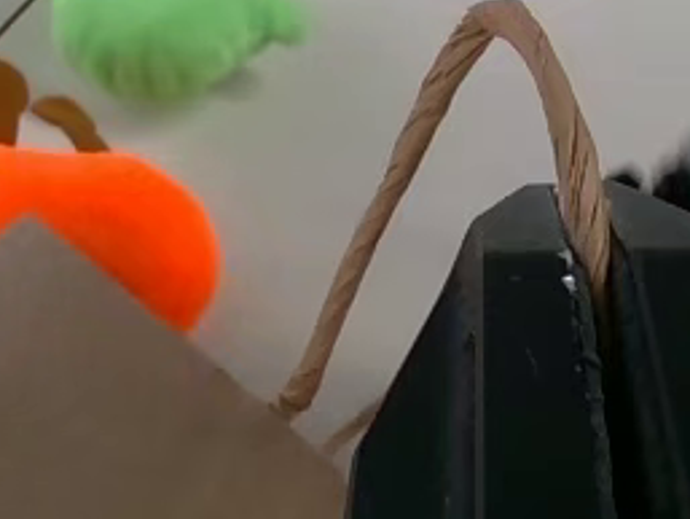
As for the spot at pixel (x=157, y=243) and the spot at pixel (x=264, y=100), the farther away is the spot at pixel (x=264, y=100).
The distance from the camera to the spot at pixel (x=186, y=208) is 32.0 centimetres.
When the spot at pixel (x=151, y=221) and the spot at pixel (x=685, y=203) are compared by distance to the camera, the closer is the spot at pixel (x=685, y=203).
